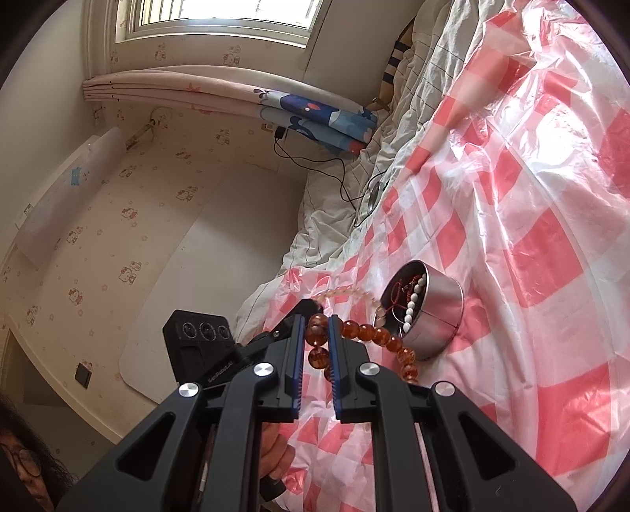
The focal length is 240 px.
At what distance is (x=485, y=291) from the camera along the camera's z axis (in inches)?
6.03

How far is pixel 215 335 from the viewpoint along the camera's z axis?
245 millimetres

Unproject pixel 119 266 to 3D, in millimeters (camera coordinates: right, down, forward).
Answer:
(-920, 11, 855)

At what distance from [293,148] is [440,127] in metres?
0.92

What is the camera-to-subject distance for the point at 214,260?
3.342ft

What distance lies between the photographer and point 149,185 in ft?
3.61

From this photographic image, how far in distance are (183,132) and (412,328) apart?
1.67 metres

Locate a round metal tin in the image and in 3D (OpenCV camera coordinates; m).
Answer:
(441, 315), at (0.112, 0.046, 0.194)

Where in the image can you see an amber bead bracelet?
[374,335]

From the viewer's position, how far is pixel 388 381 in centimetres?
7.2

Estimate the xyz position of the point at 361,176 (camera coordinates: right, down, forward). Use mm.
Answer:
(160, -313, 816)

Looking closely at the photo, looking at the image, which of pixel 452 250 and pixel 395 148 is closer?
pixel 452 250

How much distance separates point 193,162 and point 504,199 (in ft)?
5.07

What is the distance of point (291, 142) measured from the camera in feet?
3.58

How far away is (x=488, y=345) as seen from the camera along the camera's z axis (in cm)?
13.8

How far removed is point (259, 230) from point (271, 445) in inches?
41.13

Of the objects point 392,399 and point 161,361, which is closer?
point 392,399

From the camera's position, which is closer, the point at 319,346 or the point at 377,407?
the point at 377,407

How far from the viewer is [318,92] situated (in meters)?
0.79
